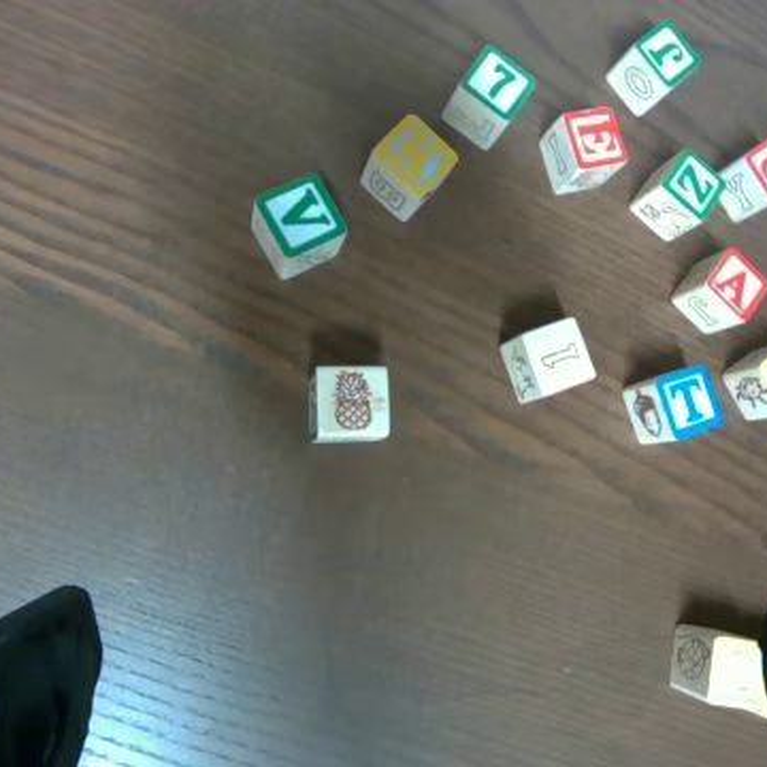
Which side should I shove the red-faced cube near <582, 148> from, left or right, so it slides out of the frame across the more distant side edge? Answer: right
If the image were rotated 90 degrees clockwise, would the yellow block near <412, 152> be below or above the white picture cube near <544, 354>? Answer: above
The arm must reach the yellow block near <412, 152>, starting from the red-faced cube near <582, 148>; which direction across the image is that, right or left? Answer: left
